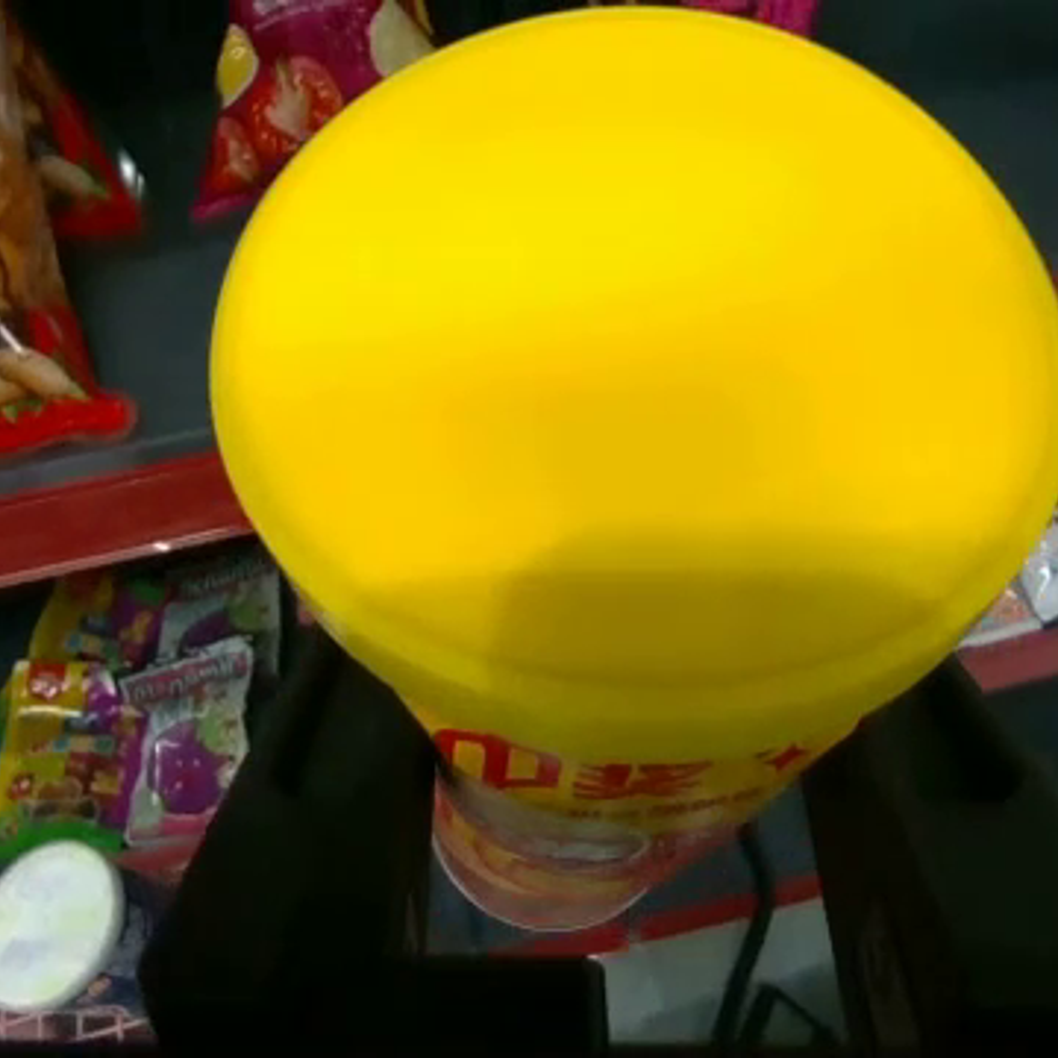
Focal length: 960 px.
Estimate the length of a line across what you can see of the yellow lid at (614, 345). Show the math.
Real size ~ 5.9 cm
Opposite edges: (408, 70), (881, 700)
Size in the image = sqrt((881 - 408)**2 + (700 - 70)**2) = 788 px
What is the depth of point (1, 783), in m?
0.756
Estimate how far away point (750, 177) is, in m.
0.070
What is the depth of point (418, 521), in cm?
6.1
